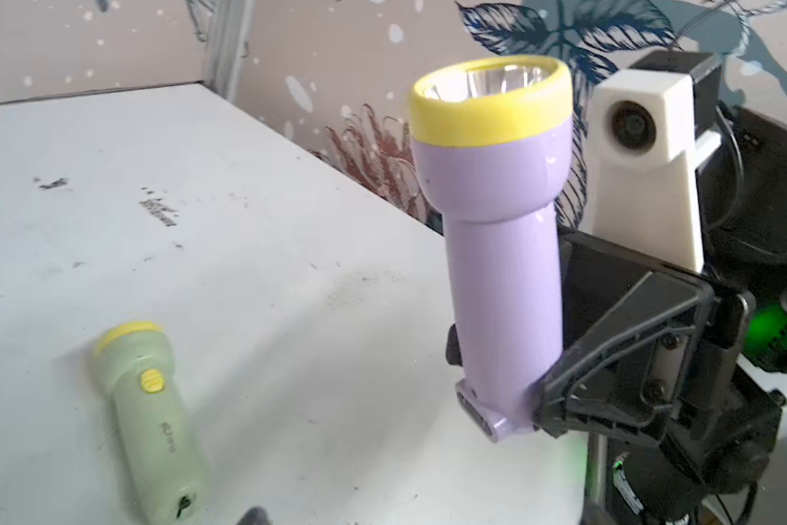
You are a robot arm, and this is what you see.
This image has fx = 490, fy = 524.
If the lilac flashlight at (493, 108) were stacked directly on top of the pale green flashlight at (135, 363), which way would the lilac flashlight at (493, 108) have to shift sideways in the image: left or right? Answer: left
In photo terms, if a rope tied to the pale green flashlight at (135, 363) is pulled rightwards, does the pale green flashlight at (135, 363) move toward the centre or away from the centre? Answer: toward the centre
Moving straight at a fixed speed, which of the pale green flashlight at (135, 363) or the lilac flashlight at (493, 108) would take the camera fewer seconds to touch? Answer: the lilac flashlight
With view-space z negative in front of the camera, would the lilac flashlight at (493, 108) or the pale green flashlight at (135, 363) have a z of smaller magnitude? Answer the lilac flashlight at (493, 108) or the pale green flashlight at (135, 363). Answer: the lilac flashlight
